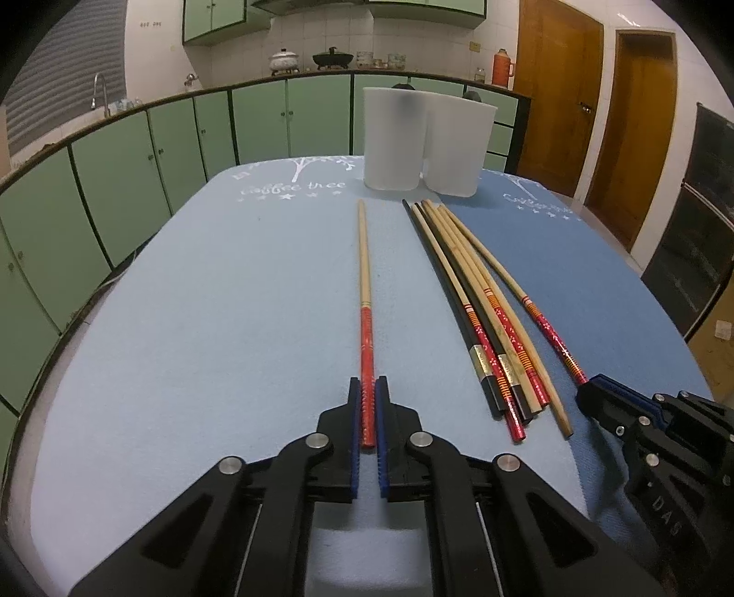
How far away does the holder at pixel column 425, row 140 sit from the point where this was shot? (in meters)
0.268 m
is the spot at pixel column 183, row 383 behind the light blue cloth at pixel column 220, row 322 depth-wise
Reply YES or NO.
NO
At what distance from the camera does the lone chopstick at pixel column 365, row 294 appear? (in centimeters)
17.3 cm
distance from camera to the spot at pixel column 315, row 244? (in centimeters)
21.9 cm
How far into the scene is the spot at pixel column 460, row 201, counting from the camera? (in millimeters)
298 mm
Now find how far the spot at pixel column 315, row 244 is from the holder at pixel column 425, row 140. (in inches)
7.1 in
